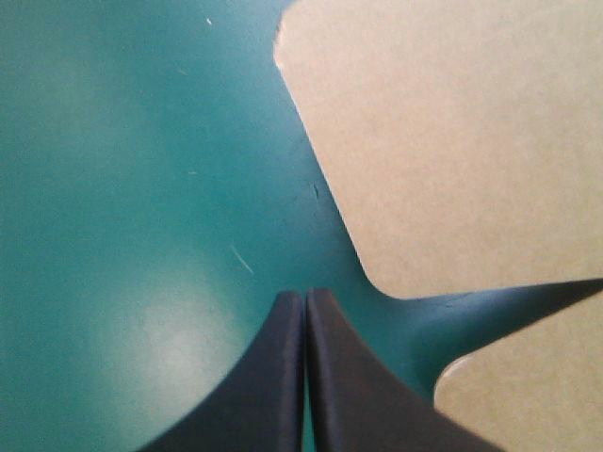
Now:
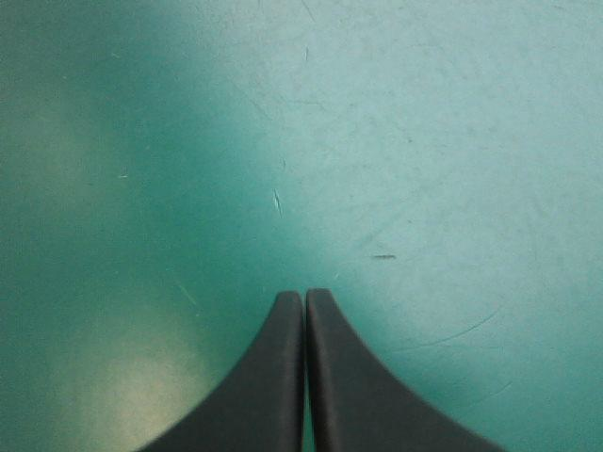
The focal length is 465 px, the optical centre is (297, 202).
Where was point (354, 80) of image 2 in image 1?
[379, 91]
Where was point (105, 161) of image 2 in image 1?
[180, 160]
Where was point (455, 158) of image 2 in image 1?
[461, 158]
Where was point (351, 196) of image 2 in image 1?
[376, 189]
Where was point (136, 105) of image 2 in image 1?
[202, 114]
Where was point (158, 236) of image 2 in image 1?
[223, 220]
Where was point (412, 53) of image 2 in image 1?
[428, 68]
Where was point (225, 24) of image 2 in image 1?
[272, 43]
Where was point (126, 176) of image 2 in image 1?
[197, 172]
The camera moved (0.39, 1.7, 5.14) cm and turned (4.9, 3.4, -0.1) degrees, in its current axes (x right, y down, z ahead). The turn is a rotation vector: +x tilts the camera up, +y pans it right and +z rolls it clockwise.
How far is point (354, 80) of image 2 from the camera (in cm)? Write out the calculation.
Match in image 1: (379, 91)
Lens distortion: small
With the camera's turn undone = (379, 91) rotated by (-4.9, -3.4, 0.1) degrees = (350, 133)
Parallax in y = 133 - 80 = 53 px
Pixels from centre = 133 - 202 = -69 px
Depth = (focal length * move down - pixels from centre * move ahead) / parallax = (465 * 1.7 - (-69) * 5.14) / 53 = (790.5 - (-354.66)) / 53 = 1145.16 / 53 = 21.6 cm
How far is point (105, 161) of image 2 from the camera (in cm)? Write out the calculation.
Match in image 1: (180, 160)
Lens distortion: small
With the camera's turn undone = (180, 160) rotated by (-4.9, -3.4, 0.1) degrees = (151, 199)
Parallax in x = 151 - 105 = 46 px
Pixels from centre = 151 - 297 = -146 px
Depth = (focal length * move right - pixels from centre * move ahead) / parallax = (465 * 0.39 - (-146) * 5.14) / 46 = (181.35 - (-750.44)) / 46 = 931.79 / 46 = 20.3 cm
